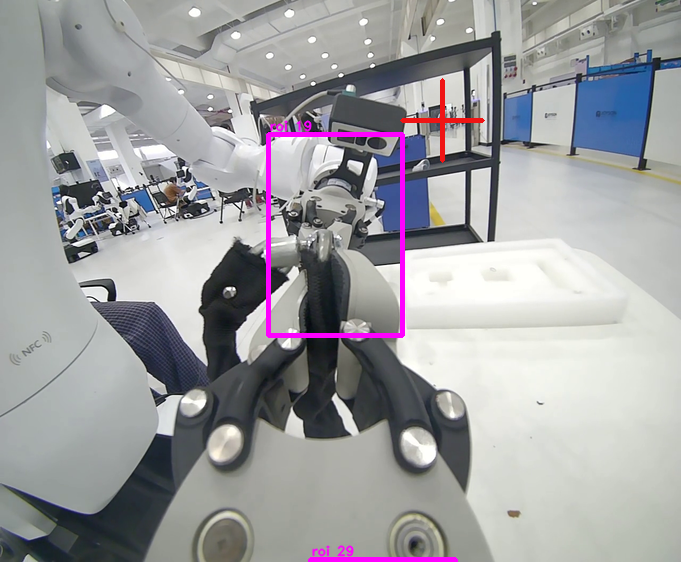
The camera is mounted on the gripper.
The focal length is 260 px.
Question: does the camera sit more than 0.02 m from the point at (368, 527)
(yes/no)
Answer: Yes.

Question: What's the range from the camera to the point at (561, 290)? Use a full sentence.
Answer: Measured from the camera, the point at (561, 290) is 0.36 m away.

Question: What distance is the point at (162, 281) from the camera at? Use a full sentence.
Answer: Seen from the camera, the point at (162, 281) lies at a depth of 2.48 m.

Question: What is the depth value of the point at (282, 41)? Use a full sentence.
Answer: From the lens, the point at (282, 41) is about 5.09 m away.

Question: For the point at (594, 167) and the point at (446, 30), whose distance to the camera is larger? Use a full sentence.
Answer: Comparing the point at (594, 167) with the point at (446, 30), the object at greater depth is the point at (446, 30).

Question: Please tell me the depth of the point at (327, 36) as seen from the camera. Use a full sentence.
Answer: The camera's distance to the point at (327, 36) comes out to 5.04 m.

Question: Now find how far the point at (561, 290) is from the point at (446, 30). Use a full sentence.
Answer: The distance of the point at (446, 30) from the point at (561, 290) is about 6.59 m.

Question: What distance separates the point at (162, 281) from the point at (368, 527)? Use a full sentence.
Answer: The distance separating the point at (162, 281) and the point at (368, 527) is roughly 2.95 m.

